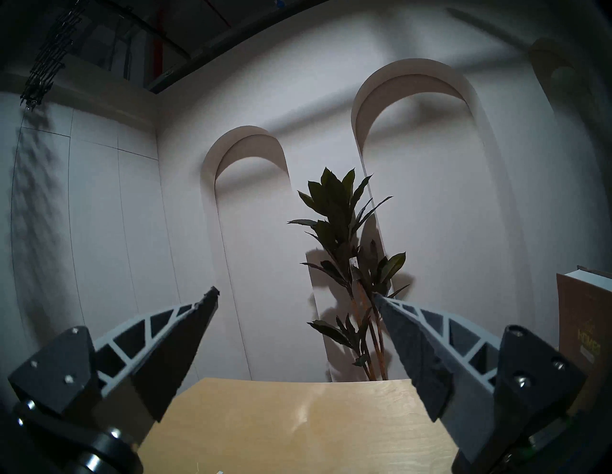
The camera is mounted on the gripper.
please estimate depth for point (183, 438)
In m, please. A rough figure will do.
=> It's 0.4 m away.
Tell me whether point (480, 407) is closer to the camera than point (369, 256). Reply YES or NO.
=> YES
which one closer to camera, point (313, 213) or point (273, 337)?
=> Point (313, 213) is closer to the camera.
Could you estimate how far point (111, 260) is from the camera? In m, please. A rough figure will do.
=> About 1.5 m.
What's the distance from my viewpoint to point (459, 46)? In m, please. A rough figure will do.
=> Looks like 1.2 m.
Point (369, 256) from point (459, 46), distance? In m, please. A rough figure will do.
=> It comes to 1.5 m.
